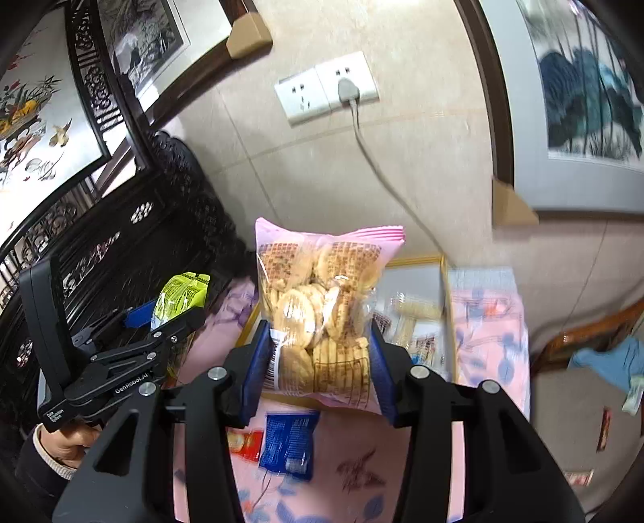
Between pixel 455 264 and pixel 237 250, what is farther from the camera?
pixel 237 250

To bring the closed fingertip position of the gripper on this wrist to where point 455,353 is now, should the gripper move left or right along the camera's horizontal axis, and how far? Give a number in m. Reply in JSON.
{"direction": "right", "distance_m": 0.157}

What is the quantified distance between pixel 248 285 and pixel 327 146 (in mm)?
448

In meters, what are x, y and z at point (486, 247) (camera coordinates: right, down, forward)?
(0.347, -0.034, 0.428)

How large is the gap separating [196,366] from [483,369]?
1.959ft

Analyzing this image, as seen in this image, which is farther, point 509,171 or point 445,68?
point 509,171

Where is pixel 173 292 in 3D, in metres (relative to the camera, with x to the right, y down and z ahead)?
(-0.136, 0.027, 0.202)

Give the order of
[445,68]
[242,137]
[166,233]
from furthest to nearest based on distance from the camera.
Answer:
[166,233] > [242,137] > [445,68]

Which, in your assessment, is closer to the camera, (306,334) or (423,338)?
(306,334)

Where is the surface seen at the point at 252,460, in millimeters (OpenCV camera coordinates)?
(-110, 327, 302)

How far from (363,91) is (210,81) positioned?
32.4cm

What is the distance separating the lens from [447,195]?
0.40m

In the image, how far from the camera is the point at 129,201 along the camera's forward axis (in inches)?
16.79

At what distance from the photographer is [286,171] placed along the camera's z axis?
1.592 ft

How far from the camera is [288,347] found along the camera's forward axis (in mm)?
104

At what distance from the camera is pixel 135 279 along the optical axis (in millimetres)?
446

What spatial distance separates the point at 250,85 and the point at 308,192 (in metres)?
0.26

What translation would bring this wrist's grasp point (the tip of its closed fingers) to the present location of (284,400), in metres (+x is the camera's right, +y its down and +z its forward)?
(-0.061, 0.196, 0.243)

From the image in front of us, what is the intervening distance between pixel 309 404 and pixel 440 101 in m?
0.53

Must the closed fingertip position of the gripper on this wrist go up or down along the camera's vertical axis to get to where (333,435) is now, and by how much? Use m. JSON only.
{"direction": "down", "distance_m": 0.231}

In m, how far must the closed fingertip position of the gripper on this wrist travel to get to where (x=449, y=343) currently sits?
0.25

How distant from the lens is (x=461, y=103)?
0.28 meters

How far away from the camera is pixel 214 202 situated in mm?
501

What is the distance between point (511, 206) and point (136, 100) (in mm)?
814

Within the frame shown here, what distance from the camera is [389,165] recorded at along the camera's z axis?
0.41 metres

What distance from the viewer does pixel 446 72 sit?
252 millimetres

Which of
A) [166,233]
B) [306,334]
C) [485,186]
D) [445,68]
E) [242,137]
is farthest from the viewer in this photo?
[166,233]
